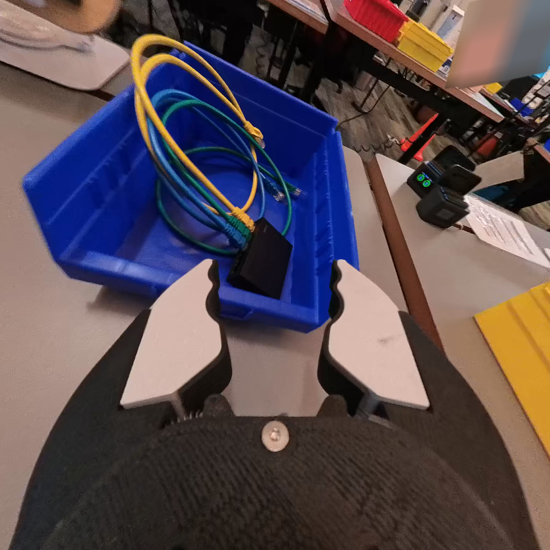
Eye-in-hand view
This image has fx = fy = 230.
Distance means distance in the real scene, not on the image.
Going straight from pixel [255, 334] to pixel [316, 151] covers 289 mm.
The additional distance from the camera to pixel [316, 151], beyond pixel [314, 233], is 89 mm.
Comparing pixel [209, 94] with pixel [516, 106], the nearer to the camera is pixel [209, 94].
Seen from the camera, pixel [255, 12] lies at a depth of 1136 mm.
Of pixel [255, 334] and pixel [46, 434], the one in front from the camera's view is pixel [46, 434].
Measured point to point, pixel [46, 434] and pixel [314, 233] are 270 mm apart.
The distance separating pixel [255, 12] and pixel [516, 106] is roughly 4599 mm.
